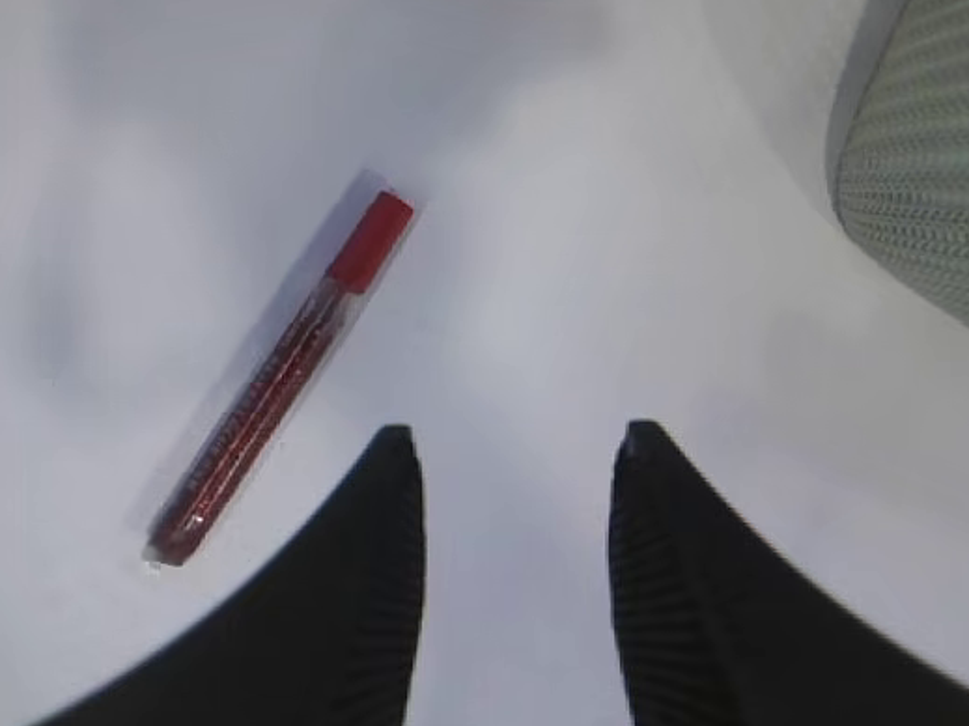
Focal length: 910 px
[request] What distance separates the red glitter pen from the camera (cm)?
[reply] It's 28.0 centimetres away.
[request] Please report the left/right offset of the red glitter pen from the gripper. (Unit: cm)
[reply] It's 7.3 centimetres left.
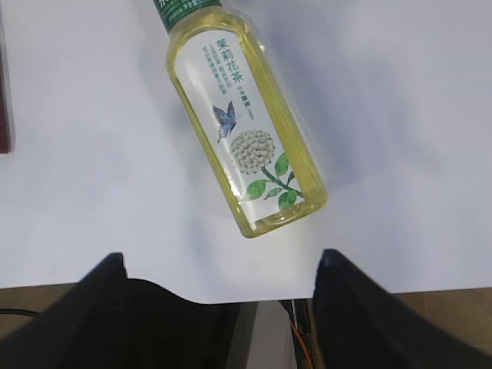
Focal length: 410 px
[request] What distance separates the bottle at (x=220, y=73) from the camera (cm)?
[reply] It's 24.5 centimetres away.
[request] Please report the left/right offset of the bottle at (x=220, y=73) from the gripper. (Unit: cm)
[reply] It's 0.4 centimetres right.
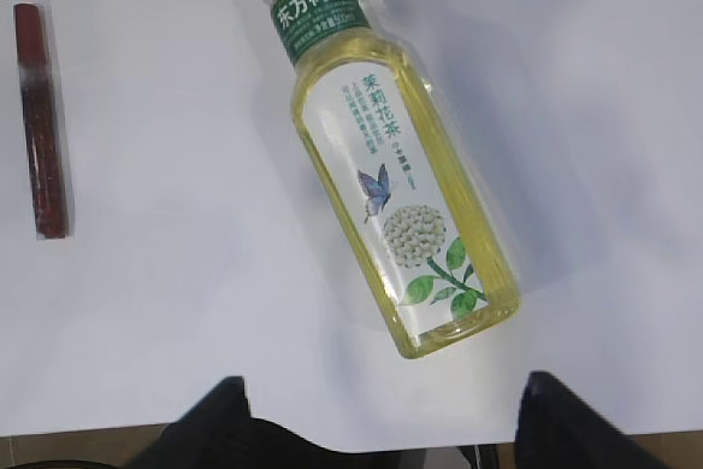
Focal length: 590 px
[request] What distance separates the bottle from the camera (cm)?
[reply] It's 24.5 centimetres away.
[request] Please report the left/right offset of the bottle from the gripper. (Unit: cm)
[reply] It's 0.8 centimetres right.
